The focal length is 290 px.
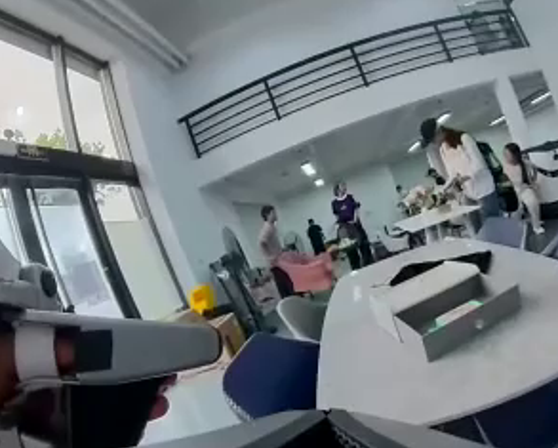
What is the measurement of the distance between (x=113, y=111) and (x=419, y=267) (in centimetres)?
441.6

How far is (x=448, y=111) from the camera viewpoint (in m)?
4.367

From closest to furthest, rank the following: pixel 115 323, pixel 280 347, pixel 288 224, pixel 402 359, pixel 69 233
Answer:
pixel 115 323 < pixel 402 359 < pixel 280 347 < pixel 69 233 < pixel 288 224

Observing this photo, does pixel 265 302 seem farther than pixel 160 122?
No

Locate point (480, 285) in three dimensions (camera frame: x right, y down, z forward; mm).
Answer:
(447, 125, 533)

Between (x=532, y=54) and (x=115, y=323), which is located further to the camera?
(x=532, y=54)

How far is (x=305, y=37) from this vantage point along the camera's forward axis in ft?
14.012

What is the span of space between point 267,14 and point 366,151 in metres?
2.970

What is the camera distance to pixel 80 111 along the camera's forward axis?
3365mm

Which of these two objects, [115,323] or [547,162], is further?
[547,162]

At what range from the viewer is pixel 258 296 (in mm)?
3787

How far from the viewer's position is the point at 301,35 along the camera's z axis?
428.6cm

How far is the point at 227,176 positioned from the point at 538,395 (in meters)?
4.733

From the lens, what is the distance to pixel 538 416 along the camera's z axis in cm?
25.3

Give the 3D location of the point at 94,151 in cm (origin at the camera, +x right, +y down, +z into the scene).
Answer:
(-227.5, -93.4, 338.9)

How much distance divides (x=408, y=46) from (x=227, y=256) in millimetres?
4019

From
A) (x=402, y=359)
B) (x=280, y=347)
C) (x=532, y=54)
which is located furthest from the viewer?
(x=532, y=54)

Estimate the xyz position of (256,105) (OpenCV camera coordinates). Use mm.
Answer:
(-385, -1857, 4544)

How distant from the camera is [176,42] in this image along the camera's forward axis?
4798 millimetres

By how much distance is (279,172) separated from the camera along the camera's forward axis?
5494 millimetres

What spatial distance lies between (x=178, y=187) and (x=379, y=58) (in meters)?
3.486

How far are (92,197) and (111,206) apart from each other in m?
0.397

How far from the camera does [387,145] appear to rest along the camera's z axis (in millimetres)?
5356
